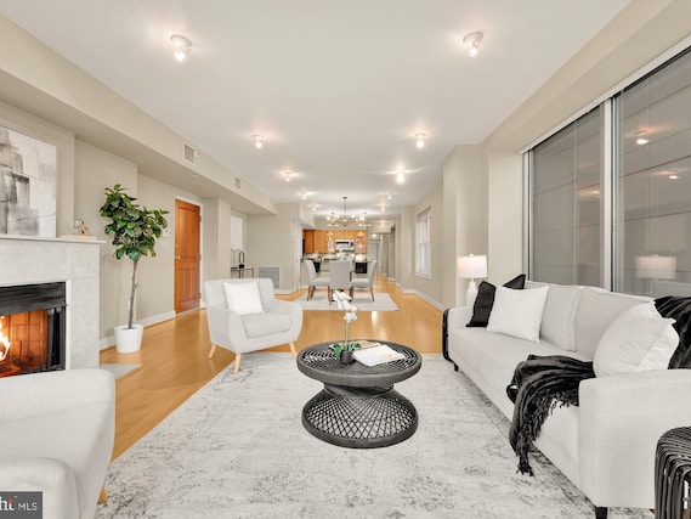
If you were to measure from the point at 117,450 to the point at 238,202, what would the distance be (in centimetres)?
634

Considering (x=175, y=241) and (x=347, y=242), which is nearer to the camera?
(x=175, y=241)

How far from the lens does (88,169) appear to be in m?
3.91

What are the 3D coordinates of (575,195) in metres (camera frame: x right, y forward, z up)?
(2.33, 3.49, 0.65)

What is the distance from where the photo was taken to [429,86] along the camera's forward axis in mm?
3250

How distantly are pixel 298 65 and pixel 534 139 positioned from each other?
2.85 metres

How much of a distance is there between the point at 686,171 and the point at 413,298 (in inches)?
273

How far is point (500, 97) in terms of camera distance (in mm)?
3504

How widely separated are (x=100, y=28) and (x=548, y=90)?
3.68m

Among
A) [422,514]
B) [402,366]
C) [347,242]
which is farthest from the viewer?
[347,242]

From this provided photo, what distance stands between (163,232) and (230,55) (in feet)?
12.5

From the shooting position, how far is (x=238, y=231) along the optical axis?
9327 millimetres

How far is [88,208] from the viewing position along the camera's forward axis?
392 centimetres

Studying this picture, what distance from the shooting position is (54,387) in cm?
141

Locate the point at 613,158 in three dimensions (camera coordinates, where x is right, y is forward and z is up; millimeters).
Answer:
(2277, 2913, 855)

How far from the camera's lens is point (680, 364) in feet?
5.02

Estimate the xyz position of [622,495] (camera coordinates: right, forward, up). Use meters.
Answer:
(1.08, 1.34, -0.92)

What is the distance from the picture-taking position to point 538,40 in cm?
258

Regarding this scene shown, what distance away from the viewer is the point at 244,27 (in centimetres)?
243

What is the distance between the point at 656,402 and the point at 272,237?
9172 mm

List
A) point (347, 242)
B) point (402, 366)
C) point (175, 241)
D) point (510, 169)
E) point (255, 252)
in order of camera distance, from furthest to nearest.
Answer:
point (347, 242) > point (255, 252) > point (175, 241) > point (510, 169) > point (402, 366)

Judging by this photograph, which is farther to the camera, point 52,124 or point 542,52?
point 52,124

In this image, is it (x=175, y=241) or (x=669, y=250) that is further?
(x=175, y=241)
